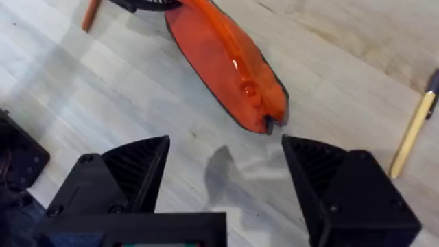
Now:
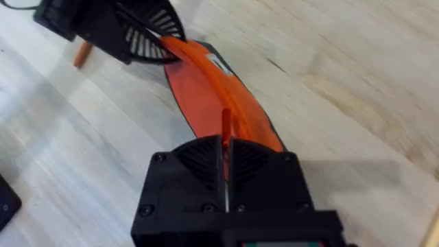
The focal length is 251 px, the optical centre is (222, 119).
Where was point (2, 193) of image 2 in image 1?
[32, 147]
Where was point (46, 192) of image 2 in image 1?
[71, 143]
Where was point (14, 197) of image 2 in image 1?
[43, 151]
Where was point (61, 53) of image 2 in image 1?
[70, 20]
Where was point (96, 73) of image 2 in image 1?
[103, 34]
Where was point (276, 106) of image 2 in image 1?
[268, 43]
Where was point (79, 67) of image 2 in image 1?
[88, 30]
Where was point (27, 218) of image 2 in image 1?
[56, 168]
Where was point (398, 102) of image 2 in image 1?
[376, 27]
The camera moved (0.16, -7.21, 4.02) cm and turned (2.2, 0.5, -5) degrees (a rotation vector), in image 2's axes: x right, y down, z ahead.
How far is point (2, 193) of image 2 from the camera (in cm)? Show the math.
In image 1: (32, 147)
Lens distortion: small
Corrected for the turn = (32, 147) rotated by (-2.2, -0.5, 5) degrees = (26, 140)
Shift in y = 140 - 193 = -53 px
Pixels from centre = 140 - 119 = 21 px
Depth = (focal length * move down - pixels from centre * move ahead) / shift = (251 * (-7.21) - 21 * 4.02) / (-53) = (-1809.71 - 84.42) / (-53) = -1894.13 / (-53) = 35.7 cm
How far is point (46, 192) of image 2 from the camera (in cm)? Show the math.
In image 1: (71, 143)
Lens distortion: small
Corrected for the turn = (71, 143) rotated by (-2.2, -0.5, 5) degrees = (66, 139)
Shift in y = 139 - 192 = -53 px
Pixels from centre = 139 - 119 = 20 px
Depth = (focal length * move down - pixels from centre * move ahead) / shift = (251 * (-7.21) - 20 * 4.02) / (-53) = (-1809.71 - 80.4) / (-53) = -1890.11 / (-53) = 35.7 cm
